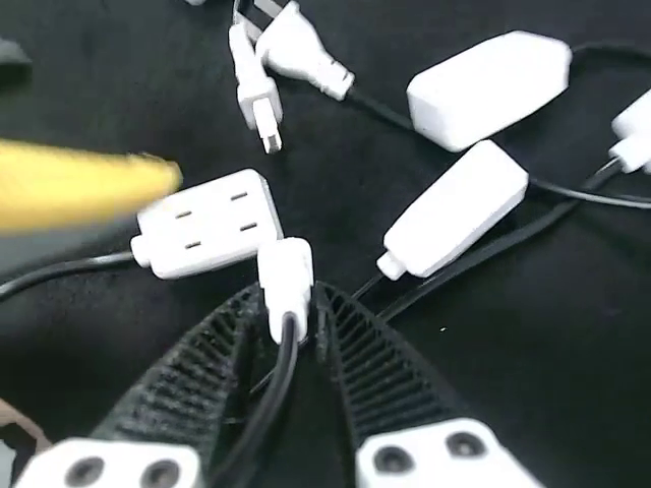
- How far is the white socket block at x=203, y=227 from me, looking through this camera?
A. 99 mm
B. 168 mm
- B. 168 mm
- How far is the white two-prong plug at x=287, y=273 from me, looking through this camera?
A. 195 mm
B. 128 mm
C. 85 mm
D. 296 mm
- B. 128 mm
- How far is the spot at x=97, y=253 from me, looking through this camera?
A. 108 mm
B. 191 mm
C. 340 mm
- B. 191 mm
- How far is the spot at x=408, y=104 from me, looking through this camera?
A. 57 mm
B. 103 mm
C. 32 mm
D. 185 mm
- D. 185 mm
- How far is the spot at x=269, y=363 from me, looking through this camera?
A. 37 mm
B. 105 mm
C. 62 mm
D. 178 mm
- D. 178 mm
